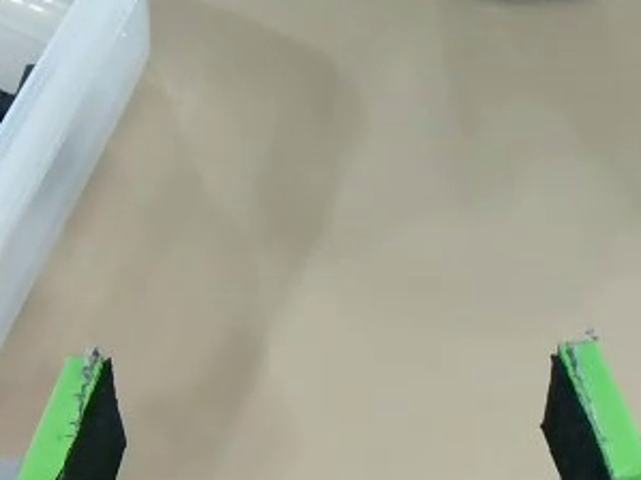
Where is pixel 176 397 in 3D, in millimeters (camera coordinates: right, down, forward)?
(-62, 69, 329)

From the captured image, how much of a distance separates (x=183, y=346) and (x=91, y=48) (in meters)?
0.138

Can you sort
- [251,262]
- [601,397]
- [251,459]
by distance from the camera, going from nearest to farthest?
[601,397], [251,459], [251,262]

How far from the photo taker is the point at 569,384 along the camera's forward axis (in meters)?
0.124

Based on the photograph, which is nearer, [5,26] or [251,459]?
[251,459]

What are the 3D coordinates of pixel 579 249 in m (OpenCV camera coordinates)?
(0.121, 0.006, 0.350)

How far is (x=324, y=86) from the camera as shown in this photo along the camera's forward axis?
0.371 metres

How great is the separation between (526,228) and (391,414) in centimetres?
10.6

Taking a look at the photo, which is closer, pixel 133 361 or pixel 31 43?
pixel 133 361

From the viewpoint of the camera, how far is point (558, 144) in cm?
36.5

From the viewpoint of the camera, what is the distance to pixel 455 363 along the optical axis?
33.5 cm

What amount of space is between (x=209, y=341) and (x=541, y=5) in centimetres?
24.1

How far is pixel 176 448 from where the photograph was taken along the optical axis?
32.3 cm

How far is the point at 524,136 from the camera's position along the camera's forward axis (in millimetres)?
365

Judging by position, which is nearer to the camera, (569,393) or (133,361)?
(569,393)

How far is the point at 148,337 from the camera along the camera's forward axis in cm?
33.6

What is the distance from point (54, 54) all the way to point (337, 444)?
194 millimetres

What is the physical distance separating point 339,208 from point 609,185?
0.132 m

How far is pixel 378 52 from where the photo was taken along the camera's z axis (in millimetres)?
377

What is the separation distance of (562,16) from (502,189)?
0.107 meters

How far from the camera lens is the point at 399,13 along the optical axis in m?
0.383

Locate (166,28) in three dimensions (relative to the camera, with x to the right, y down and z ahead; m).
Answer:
(-0.079, -0.106, 0.379)

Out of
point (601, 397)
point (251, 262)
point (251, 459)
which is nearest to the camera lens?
point (601, 397)
